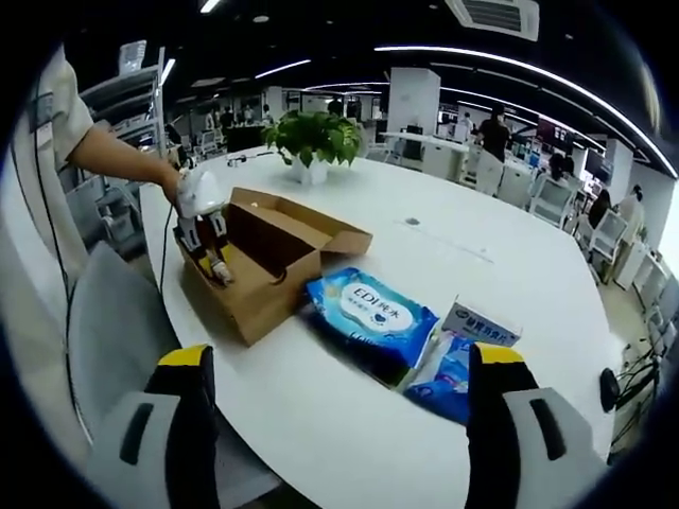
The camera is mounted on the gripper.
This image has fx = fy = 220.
Tell me the distance from the viewpoint to the white desk located at x=477, y=255.
47.3 cm
Does pixel x=230, y=169 lie farther from the camera than pixel x=343, y=391?
Yes
Is pixel x=416, y=86 in front of pixel x=315, y=104, as seen from the camera?
Yes
What depth does the camera see pixel x=518, y=138 at?
356.1 cm
depth from camera for pixel x=343, y=165
108.3 cm
Estimate depth: pixel x=404, y=336.
25.2 cm
Q: distance between pixel x=416, y=86 and the white desk located at x=477, y=255?
570.3 cm
